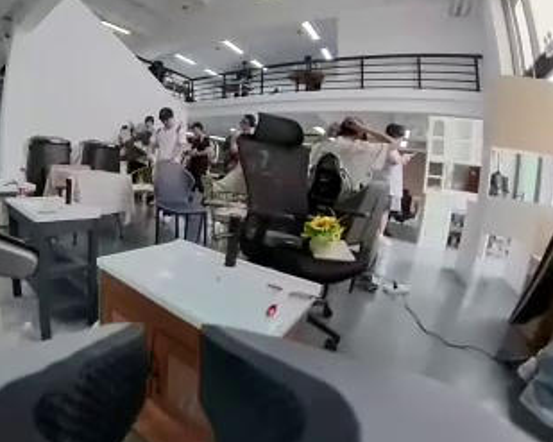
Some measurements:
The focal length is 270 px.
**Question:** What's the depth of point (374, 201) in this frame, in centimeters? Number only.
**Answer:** 177.7

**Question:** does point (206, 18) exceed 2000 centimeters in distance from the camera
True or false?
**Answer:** False

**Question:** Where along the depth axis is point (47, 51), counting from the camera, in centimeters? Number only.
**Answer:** 218.7

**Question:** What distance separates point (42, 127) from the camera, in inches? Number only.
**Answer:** 93.8

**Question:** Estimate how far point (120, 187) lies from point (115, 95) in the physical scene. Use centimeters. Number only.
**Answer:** 252.3

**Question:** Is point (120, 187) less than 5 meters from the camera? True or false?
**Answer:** True

